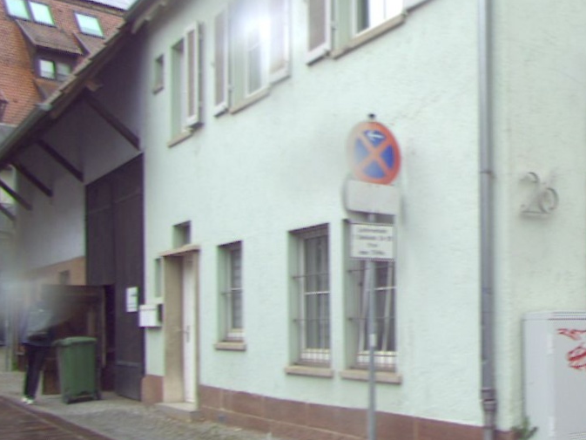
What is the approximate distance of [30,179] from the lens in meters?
20.8

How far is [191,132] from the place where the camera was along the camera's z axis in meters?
12.8

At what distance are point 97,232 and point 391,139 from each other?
10.7 meters

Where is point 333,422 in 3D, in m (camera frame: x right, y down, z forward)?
(0.42, 2.01, 8.88)

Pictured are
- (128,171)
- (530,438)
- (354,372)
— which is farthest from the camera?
(128,171)

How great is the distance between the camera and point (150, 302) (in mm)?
14428

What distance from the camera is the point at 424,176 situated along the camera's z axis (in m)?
7.61

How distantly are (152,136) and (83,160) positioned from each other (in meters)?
4.39

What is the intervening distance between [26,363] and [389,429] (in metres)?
9.22

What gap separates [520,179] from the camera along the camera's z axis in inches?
260

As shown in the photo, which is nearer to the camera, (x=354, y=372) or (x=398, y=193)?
(x=398, y=193)

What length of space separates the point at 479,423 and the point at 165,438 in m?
4.99

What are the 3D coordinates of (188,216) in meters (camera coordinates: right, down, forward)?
(-1.45, -0.03, 12.91)

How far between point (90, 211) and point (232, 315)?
707cm

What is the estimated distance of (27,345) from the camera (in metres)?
15.3

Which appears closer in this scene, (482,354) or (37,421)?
(482,354)

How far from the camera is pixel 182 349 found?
13490 mm

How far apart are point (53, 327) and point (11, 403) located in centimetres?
145

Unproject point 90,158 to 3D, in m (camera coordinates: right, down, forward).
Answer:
(-3.81, -1.11, 17.92)

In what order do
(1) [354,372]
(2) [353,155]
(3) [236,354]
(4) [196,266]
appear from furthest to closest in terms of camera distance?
(4) [196,266]
(3) [236,354]
(1) [354,372]
(2) [353,155]

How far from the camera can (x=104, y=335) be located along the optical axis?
18.3 metres

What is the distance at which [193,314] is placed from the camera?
12.5 meters

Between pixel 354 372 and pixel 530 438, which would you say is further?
pixel 354 372
